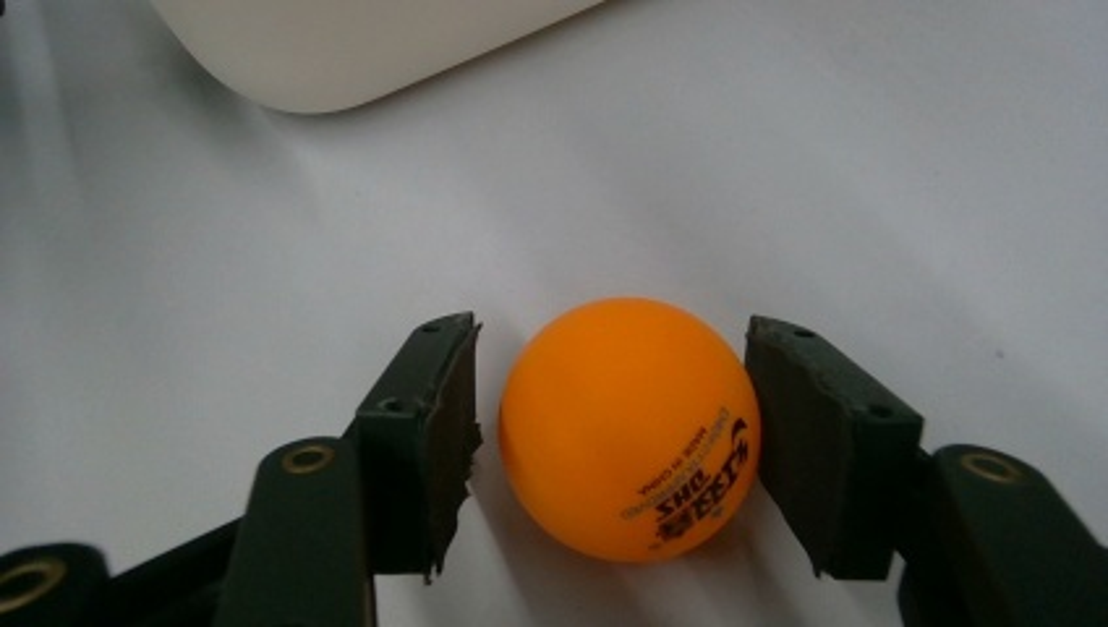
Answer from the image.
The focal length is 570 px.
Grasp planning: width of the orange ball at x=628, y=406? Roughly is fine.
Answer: Around 0.03 m.
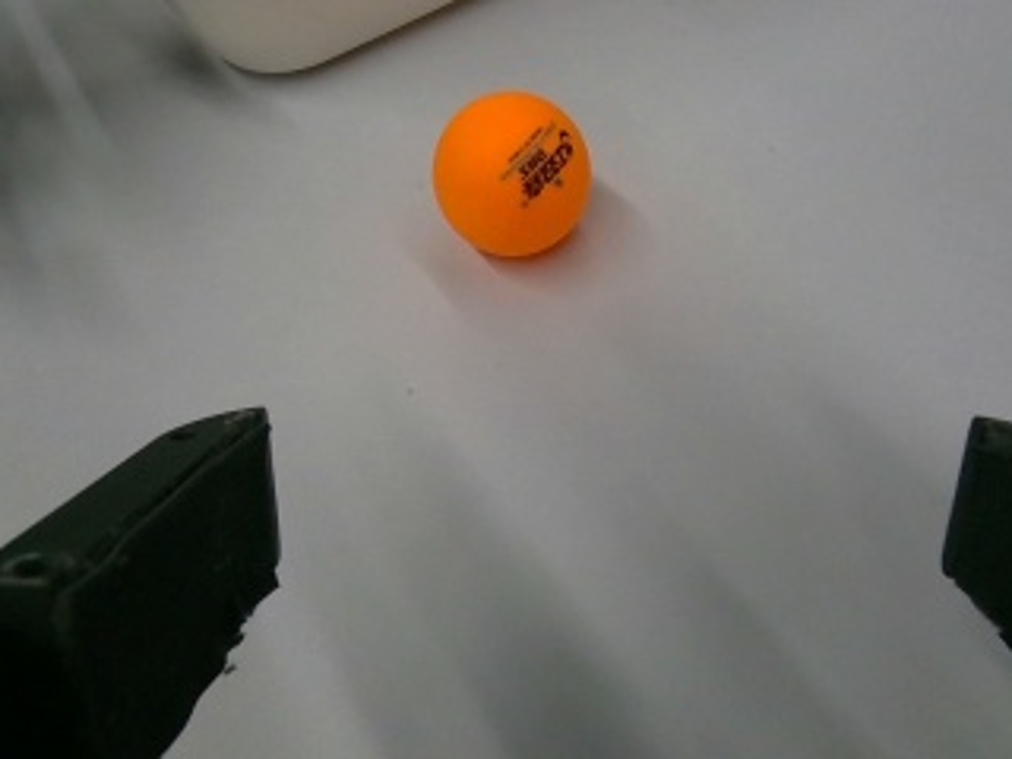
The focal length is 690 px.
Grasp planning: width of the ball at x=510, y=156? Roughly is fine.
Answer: Around 0.04 m.
